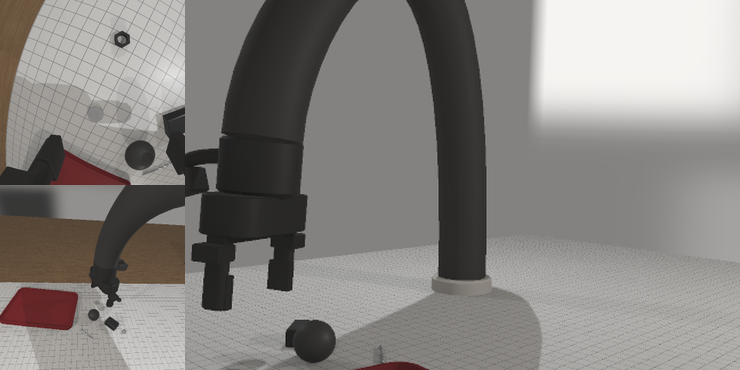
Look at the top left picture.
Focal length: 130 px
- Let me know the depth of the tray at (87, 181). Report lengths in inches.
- Roughly 7.6 in.
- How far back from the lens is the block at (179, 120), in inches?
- Roughly 5.3 in.
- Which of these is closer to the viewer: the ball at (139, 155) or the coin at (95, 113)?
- The ball.
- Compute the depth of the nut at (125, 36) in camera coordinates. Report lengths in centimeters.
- Roughly 13.2 cm.
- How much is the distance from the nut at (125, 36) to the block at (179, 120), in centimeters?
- Roughly 11.8 cm.
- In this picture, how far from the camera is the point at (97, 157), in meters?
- Roughly 0.181 m.
